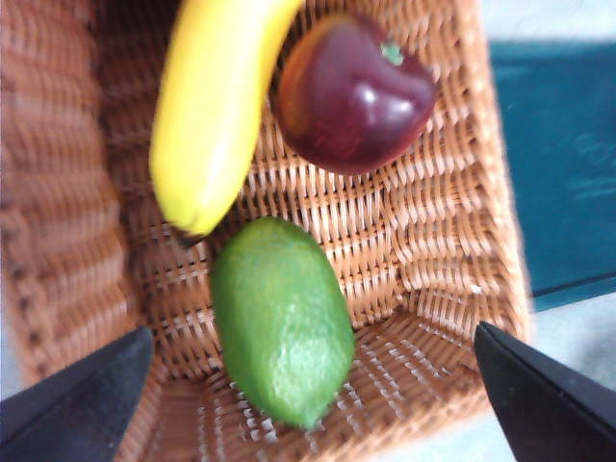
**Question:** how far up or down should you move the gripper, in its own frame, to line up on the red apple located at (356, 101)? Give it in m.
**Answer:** up: 0.059 meters

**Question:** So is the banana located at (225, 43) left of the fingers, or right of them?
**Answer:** left

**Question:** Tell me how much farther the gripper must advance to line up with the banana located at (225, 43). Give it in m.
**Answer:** around 0.081 meters

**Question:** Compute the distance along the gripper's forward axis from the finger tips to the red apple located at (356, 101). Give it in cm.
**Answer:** around 6.9 centimeters

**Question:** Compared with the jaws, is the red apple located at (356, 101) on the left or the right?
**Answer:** right

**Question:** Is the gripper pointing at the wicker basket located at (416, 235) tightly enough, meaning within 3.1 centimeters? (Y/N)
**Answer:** N

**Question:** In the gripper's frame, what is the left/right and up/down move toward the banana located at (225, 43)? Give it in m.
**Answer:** left: 0.036 meters and up: 0.080 meters

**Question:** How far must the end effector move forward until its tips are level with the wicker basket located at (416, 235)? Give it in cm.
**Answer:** around 10.6 centimeters

